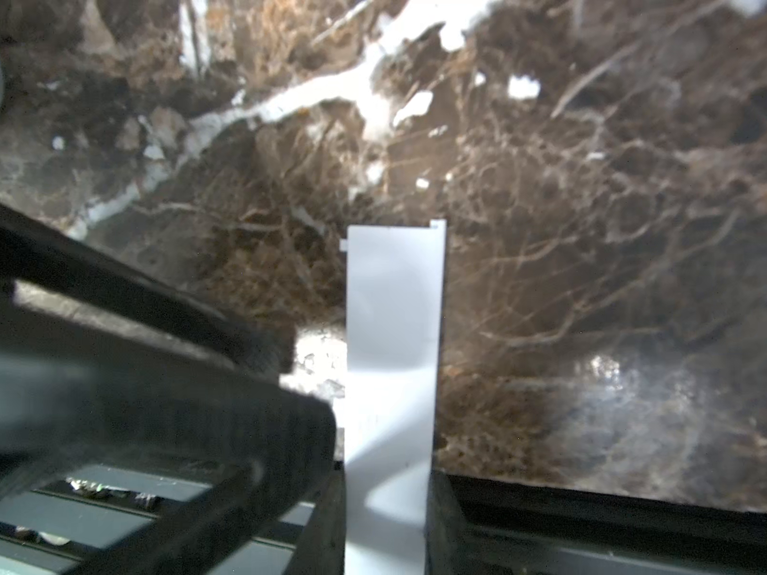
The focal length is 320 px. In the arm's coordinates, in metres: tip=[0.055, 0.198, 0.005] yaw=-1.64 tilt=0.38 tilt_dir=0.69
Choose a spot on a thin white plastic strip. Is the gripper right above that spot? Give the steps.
Thin white plastic strip: at (395, 324)
Where the gripper would land: (387, 479)
Offset right in the image ≈ 0.002 m
Offset up in the image ≈ 0.044 m
Image right, in the arm's axes = (cos(yaw), sin(yaw)) = (cos(-1.64), sin(-1.64)) = (-0.069, -0.998)
Image up, in the arm's axes = (-sin(yaw), cos(yaw)) = (0.998, -0.069)
Move = offset right × image right + offset up × image up = 0.002 × (-0.069, -0.998) + 0.044 × (0.998, -0.069) = (0.044, -0.005) m
New position = tip + move = (0.055, 0.198) + (0.044, -0.005) = (0.099, 0.193) m
Distance to move = √(0.044² + (-0.005)²) = 0.044 m
Lined up (within 0.02 m)? 0.044 ≥ 0.02, so no
